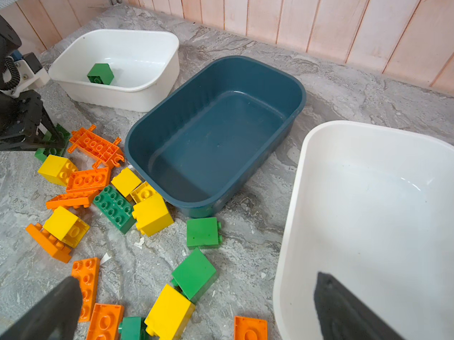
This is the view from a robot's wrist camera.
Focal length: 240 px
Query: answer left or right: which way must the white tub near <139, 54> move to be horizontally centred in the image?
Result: right
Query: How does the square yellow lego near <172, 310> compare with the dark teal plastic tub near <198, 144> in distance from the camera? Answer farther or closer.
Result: closer
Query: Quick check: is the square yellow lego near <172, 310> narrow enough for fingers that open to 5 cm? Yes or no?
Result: yes
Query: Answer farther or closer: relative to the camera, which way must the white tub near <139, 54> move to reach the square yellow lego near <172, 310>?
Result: closer
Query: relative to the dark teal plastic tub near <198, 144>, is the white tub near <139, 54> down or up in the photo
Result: up
